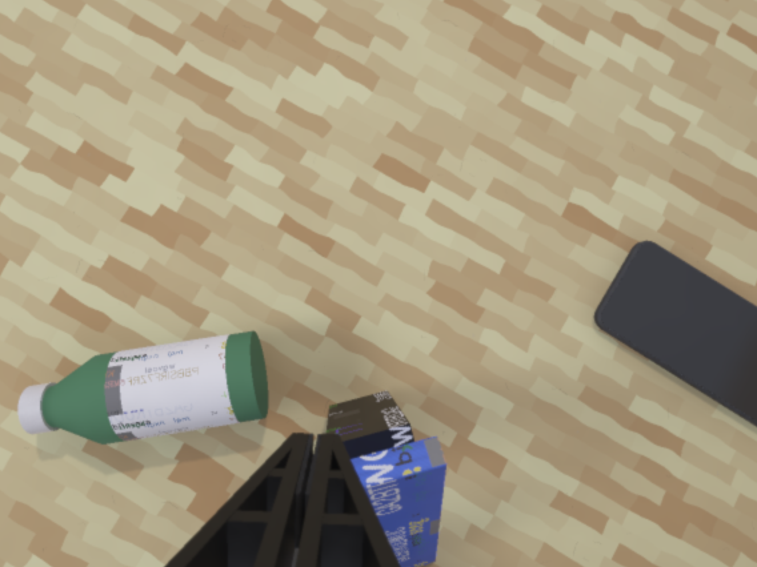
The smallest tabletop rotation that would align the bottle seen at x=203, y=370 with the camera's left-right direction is 9°.
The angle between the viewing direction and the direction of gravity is 6°.
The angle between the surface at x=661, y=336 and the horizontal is 0°.
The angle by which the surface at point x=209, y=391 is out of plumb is 82°.
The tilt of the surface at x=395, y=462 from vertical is 57°.
